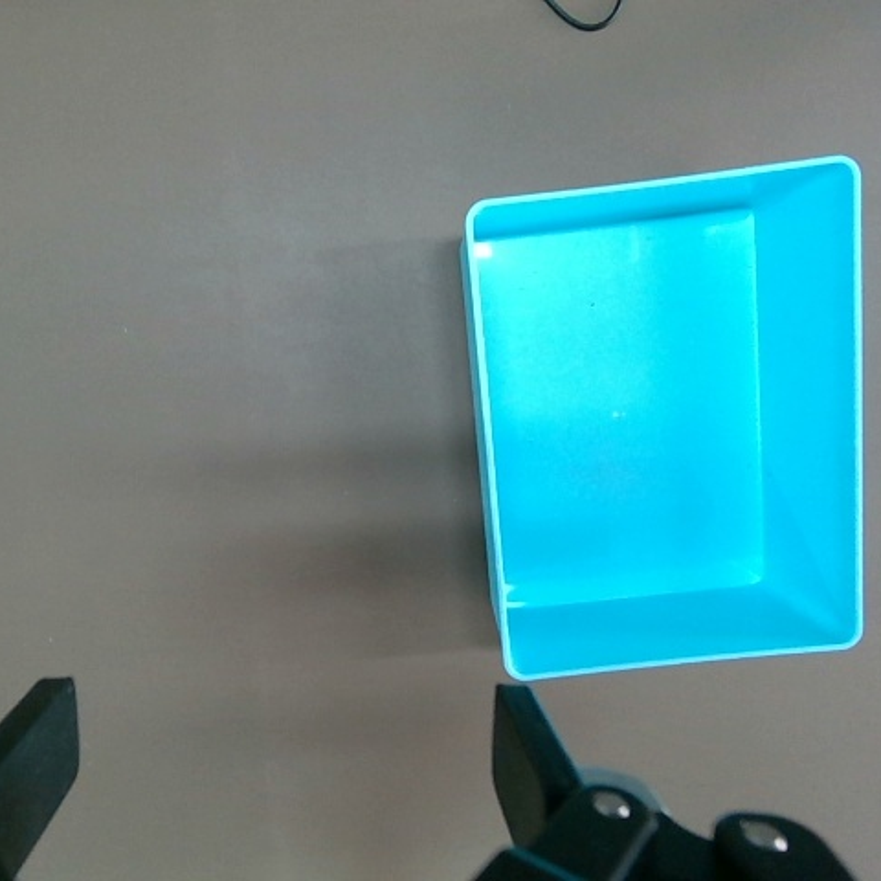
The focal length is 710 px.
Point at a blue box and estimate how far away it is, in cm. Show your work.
Location: (812, 395)
Edges: (477, 437), (861, 402)
Span in pixels = √((861 − 477)² + (437 − 402)²) = 386 px
True span ≈ 24.5 cm
Depth = focal length × true span ÷ span in pixels = 710 × 24.5 ÷ 386 = 45.1 cm
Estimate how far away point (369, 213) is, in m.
0.540
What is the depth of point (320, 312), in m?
0.551
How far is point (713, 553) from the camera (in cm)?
56.4
